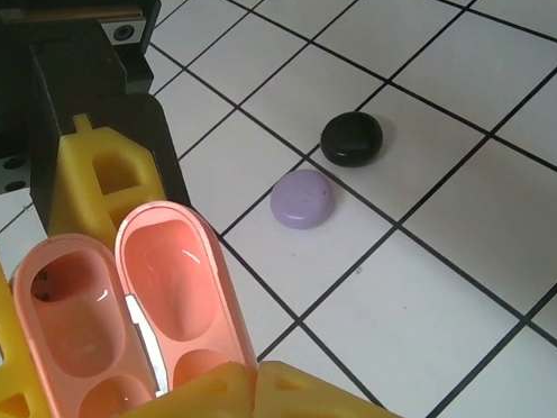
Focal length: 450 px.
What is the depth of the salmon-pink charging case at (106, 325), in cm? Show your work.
True size ≈ 4.1 cm
Edge pixels: (32, 352), (231, 282)
Size in the image = sqrt((231 - 32)^2 + (352 - 282)^2) = 211 px
Distance from the camera = focal length * true size / size in the image = 450 * 4.1 / 211 = 8.7 cm
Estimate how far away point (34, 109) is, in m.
0.10
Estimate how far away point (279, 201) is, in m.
0.35
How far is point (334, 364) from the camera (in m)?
0.29
